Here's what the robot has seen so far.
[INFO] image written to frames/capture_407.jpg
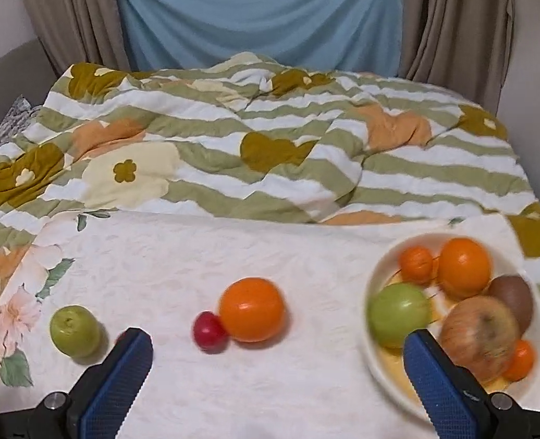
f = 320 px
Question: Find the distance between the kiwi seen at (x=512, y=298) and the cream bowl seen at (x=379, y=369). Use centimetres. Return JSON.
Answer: {"estimate_cm": 15}

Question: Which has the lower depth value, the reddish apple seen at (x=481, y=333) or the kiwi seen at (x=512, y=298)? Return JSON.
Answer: {"estimate": "reddish apple"}

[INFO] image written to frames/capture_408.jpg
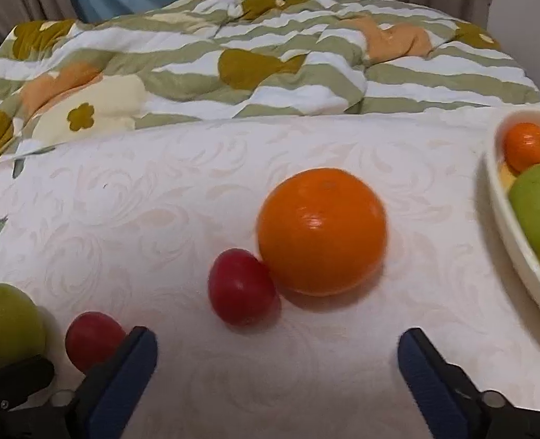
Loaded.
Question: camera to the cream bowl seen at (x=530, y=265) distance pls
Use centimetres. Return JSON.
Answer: {"estimate_cm": 11}

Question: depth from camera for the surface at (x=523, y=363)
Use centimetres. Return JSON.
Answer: {"estimate_cm": 11}

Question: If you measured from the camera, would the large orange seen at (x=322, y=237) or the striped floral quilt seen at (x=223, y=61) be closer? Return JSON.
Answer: {"estimate": "large orange"}

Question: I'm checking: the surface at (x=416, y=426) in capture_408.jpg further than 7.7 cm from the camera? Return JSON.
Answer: {"estimate": true}

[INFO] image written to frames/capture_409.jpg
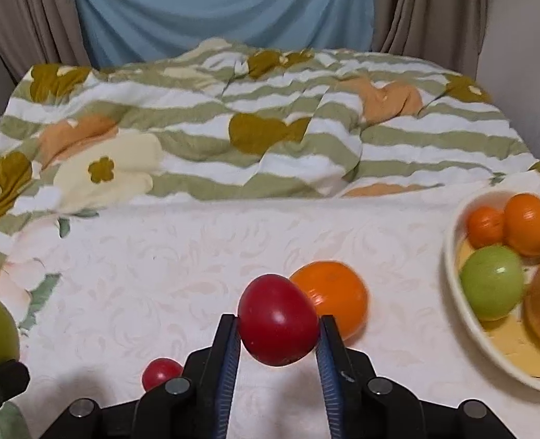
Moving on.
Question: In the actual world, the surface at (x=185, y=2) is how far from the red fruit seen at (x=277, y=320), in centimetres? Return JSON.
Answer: {"estimate_cm": 148}

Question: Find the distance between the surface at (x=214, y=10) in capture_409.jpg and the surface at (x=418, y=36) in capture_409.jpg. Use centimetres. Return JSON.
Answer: {"estimate_cm": 87}

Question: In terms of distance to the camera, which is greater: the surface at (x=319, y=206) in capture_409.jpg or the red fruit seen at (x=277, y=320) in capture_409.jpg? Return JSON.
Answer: {"estimate": "surface at (x=319, y=206) in capture_409.jpg"}

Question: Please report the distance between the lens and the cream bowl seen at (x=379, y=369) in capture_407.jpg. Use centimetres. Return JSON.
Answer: {"estimate_cm": 21}

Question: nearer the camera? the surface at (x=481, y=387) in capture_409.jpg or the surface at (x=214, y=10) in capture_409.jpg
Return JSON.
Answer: {"estimate": "surface at (x=481, y=387) in capture_409.jpg"}

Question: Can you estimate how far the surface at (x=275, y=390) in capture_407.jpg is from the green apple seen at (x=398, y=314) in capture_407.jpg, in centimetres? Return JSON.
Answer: {"estimate_cm": 12}

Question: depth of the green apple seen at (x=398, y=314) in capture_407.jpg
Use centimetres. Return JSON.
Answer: {"estimate_cm": 23}

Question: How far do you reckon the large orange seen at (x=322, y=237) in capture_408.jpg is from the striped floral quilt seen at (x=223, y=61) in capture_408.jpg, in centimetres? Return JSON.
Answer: {"estimate_cm": 56}

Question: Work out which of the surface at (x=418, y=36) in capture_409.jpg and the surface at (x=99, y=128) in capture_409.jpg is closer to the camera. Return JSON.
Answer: {"estimate": "surface at (x=99, y=128) in capture_409.jpg"}

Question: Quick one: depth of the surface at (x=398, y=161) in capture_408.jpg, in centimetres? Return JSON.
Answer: {"estimate_cm": 19}

